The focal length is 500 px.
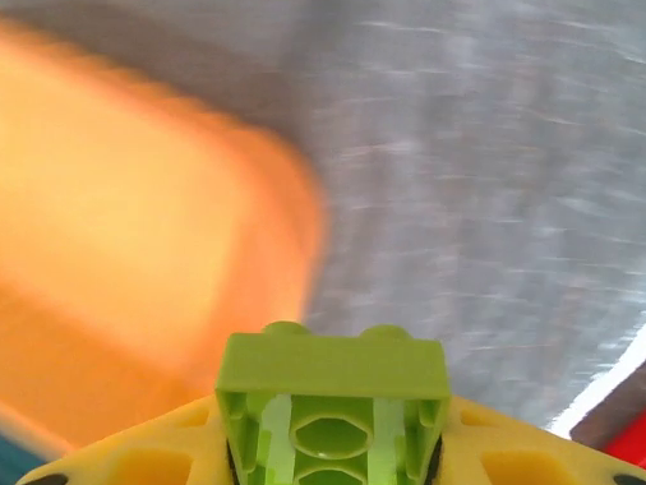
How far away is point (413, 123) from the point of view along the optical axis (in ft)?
0.609

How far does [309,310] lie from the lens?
23.0 cm

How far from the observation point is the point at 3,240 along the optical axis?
0.899 feet

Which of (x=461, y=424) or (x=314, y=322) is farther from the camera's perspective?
(x=314, y=322)

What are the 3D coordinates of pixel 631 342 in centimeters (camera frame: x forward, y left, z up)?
(18.6, -11.8, -3.8)

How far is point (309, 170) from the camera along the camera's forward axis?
0.675 ft

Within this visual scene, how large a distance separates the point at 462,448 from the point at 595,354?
15.2 centimetres

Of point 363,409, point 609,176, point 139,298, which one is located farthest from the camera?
point 139,298

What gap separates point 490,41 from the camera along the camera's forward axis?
0.548 feet

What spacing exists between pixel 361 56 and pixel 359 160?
1.53 inches

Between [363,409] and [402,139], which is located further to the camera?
[402,139]

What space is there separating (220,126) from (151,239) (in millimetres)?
69

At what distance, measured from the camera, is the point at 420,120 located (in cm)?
18.4

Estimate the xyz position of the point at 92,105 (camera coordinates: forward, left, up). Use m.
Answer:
(0.225, 0.103, 0.062)

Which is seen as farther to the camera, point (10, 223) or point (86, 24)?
point (10, 223)

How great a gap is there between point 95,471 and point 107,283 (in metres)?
0.211

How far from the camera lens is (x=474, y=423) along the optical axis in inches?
3.11

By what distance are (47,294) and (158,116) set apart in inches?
5.14

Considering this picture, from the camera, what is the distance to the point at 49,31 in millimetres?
224

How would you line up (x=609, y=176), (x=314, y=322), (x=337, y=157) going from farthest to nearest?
(x=314, y=322)
(x=337, y=157)
(x=609, y=176)

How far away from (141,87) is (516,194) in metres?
0.162

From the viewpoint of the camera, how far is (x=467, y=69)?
0.566ft

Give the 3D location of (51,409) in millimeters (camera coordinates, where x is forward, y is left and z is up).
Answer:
(232, 124, -76)
